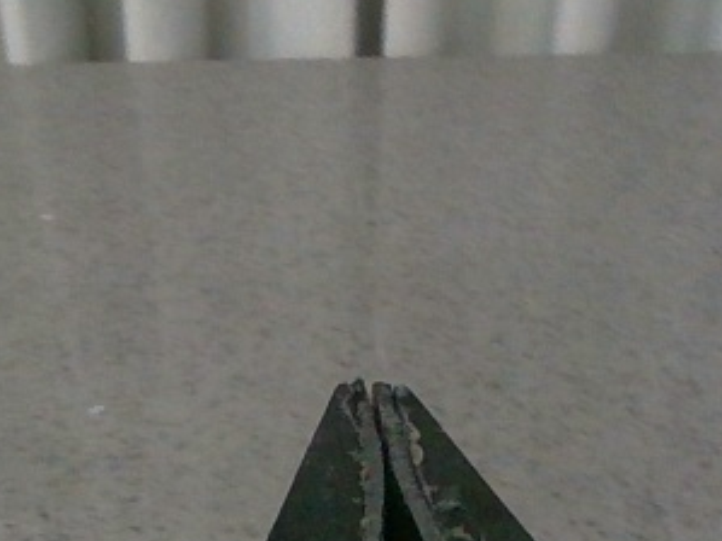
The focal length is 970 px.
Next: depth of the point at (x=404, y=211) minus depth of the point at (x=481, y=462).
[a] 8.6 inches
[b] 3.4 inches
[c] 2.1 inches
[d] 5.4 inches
[d] 5.4 inches
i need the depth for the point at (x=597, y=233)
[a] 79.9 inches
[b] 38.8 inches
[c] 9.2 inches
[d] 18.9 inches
[d] 18.9 inches
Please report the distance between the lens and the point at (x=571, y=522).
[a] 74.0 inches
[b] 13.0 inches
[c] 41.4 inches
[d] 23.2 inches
[b] 13.0 inches
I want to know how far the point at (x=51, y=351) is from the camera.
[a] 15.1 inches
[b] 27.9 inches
[a] 15.1 inches
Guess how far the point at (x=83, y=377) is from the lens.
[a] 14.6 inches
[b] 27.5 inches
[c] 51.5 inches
[a] 14.6 inches
